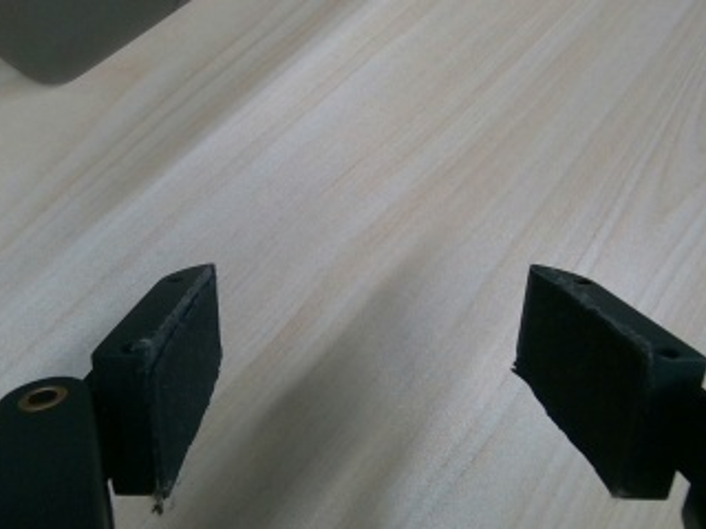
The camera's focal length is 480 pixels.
The distance from the camera to the tray at (60, 40) is 0.137 meters.
The distance from the camera to pixel (239, 65) is 0.167 meters.
The distance from the camera to pixel (477, 20) is 0.198 meters.
